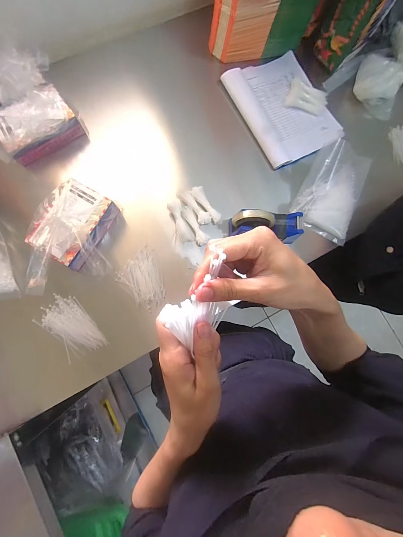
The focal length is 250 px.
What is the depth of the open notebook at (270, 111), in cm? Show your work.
Edges: (238, 67), (295, 161)
Physical size ≈ 30.2 cm
Size in the image = √((295 − 238)² + (161 − 67)²) = 110 px
Distance from the camera = focal length × physical size / size in the image = 250 × 30.2 / 110 = 68.6 cm
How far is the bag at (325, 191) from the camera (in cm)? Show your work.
Edges: (347, 141), (303, 227)
Physical size ≈ 24.3 cm
Size in the image = √((347 − 303)² + (227 − 141)²) = 97 px
Distance from the camera = focal length × physical size / size in the image = 250 × 24.3 / 97 = 62.6 cm
